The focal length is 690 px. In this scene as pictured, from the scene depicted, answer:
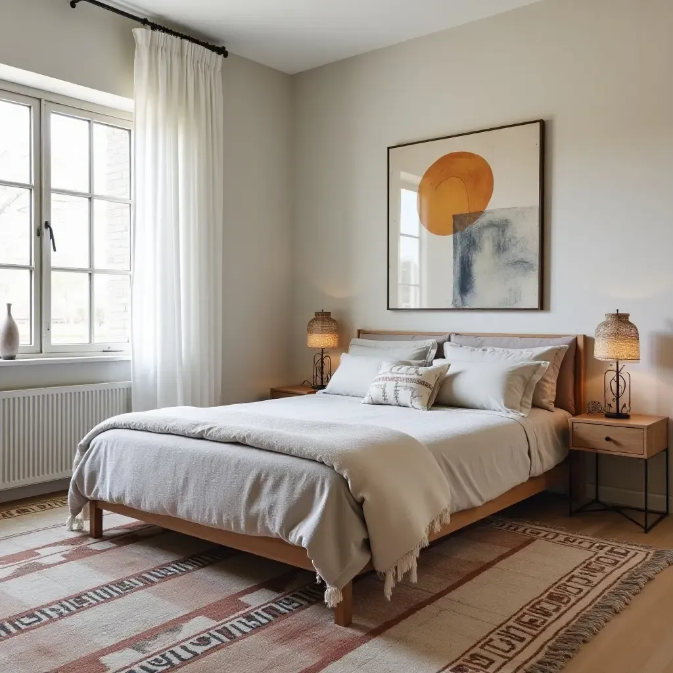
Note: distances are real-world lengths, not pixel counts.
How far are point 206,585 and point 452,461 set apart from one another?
110 centimetres

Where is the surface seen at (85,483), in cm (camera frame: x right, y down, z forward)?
(-116, 68, 319)

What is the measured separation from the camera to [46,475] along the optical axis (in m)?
3.95

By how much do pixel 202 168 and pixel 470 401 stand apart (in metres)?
2.33

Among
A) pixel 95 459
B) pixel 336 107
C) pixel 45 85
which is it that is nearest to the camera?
pixel 95 459

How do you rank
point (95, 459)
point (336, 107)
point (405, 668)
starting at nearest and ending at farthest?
1. point (405, 668)
2. point (95, 459)
3. point (336, 107)

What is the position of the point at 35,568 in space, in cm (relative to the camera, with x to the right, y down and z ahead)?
(-124, 95, 284)

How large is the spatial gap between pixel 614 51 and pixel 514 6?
698mm

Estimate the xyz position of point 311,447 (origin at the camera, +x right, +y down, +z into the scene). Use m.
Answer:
(-0.09, 0.40, 2.47)

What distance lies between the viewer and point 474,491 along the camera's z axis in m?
2.93

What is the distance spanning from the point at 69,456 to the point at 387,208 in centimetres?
261

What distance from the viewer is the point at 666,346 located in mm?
3666

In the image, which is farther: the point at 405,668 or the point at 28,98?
the point at 28,98

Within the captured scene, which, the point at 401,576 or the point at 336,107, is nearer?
the point at 401,576

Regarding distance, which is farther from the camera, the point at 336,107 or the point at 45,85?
the point at 336,107

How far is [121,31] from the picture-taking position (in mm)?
4191

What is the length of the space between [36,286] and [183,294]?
2.87 feet

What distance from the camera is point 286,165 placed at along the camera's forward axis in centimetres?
538

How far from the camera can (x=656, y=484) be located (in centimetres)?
374

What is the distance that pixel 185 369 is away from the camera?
4457 mm

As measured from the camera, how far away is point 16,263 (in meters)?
4.00

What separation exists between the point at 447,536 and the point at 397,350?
137cm

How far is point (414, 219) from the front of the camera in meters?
4.65
